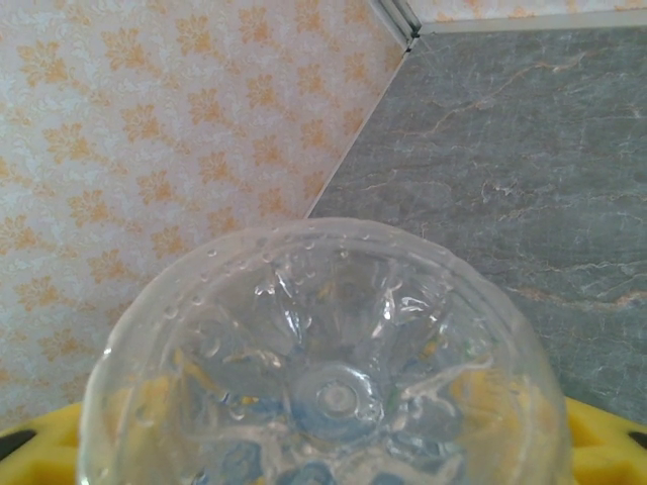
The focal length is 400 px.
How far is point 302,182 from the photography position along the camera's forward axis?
732 mm

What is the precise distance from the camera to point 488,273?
42.7cm

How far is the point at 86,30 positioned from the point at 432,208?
482 mm

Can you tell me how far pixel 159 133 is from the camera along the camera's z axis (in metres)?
0.567

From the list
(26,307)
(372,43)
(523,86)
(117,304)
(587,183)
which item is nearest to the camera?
(587,183)

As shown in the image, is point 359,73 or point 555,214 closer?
point 555,214

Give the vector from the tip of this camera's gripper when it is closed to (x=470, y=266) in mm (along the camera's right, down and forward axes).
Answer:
(160, -5, 350)

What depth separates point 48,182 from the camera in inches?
20.19

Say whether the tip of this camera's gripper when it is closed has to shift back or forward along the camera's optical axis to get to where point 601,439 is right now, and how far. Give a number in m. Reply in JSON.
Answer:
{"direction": "back", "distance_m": 0.032}

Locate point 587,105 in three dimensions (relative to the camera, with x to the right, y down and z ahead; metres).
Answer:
(0.283, -0.146, 0.426)

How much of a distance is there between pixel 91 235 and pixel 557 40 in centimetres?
67.4

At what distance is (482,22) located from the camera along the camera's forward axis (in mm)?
590

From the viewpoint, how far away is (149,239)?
61.5 centimetres

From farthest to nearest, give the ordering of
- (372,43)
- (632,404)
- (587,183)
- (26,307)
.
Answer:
(372,43) → (26,307) → (587,183) → (632,404)

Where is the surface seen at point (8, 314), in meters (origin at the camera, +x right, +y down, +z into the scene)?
(-0.442, 0.105, 0.543)

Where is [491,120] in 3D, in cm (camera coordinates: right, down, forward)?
(21.0, -15.2, 50.3)

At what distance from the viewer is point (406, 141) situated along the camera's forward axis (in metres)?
0.588

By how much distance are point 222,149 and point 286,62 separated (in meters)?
0.174

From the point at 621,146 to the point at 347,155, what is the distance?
386mm

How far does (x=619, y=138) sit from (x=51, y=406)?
852 millimetres

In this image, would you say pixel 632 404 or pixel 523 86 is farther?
pixel 523 86

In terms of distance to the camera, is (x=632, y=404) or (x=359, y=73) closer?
(x=632, y=404)

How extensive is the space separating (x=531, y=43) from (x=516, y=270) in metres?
0.310

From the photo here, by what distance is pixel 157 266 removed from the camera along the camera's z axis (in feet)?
2.090

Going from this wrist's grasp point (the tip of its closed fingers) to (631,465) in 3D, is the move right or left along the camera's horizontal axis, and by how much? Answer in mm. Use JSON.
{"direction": "right", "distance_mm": 42}

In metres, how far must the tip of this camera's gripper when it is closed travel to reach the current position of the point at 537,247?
0.378

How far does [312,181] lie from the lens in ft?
2.442
